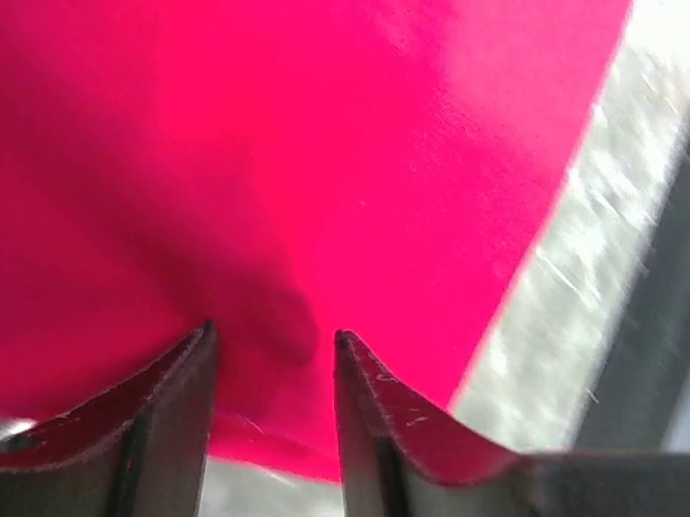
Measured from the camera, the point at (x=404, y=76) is 0.177 m away.
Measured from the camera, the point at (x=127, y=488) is 0.072 m away.
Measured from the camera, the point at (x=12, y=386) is 0.127 m away.
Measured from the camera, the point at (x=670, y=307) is 0.352 m away.
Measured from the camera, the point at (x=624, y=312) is 0.321 m away.
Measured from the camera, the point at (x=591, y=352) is 0.309 m away.
